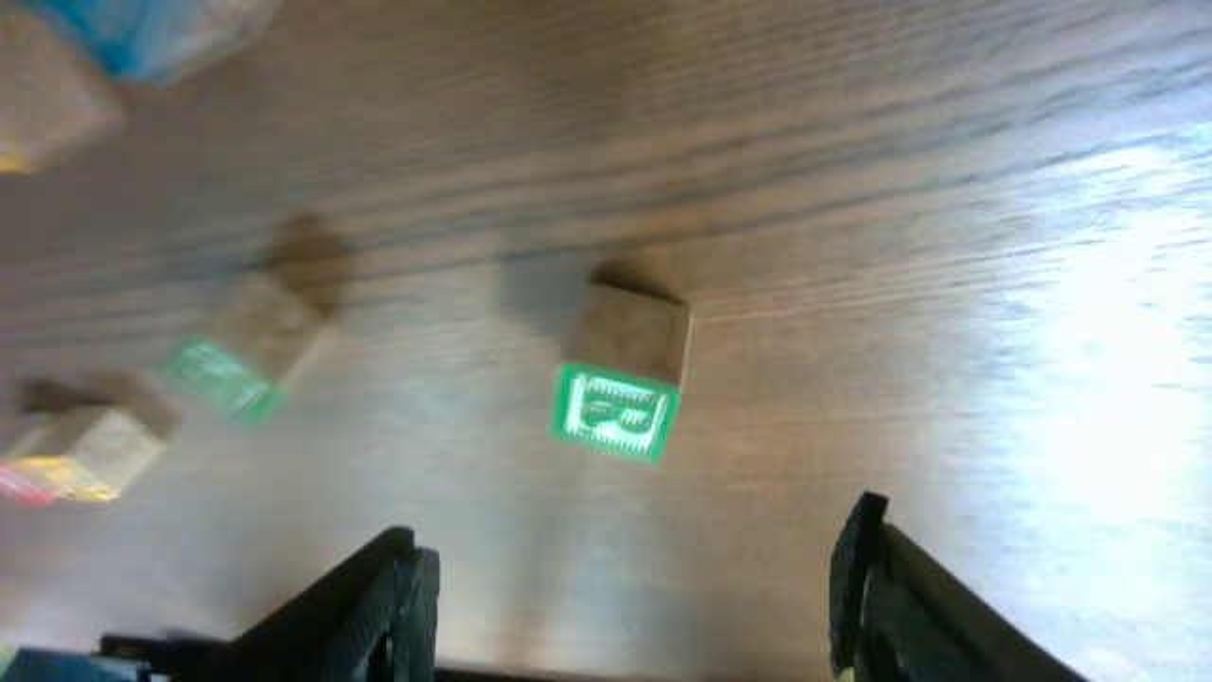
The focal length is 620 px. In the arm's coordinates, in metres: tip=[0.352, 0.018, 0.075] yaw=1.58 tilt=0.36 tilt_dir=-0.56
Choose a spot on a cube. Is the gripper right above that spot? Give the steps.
Cube: at (625, 360)
Spot straight below the gripper: (665, 271)
Gap right in the picture: about -0.006 m
Gap up in the picture: about -0.016 m
Picture right, in the arm's axes = (cos(yaw), sin(yaw)) = (cos(1.58), sin(1.58)) = (-0.009, 1.000)
Picture up, in the arm's axes = (-sin(yaw), cos(yaw)) = (-1.000, -0.009)
Move = gap right * picture right + gap up * picture up = -0.006 * (-0.009, 1.000) + (-0.016) * (-1.000, -0.009) = (0.016, -0.006) m
Target = tip + move = (0.352, 0.018) + (0.016, -0.006) = (0.368, 0.012) m
Distance to move = sqrt(0.016^2 + (-0.006)^2) = 0.017 m
Lined up (within 0.02 m)? 0.017 < 0.02, so yes
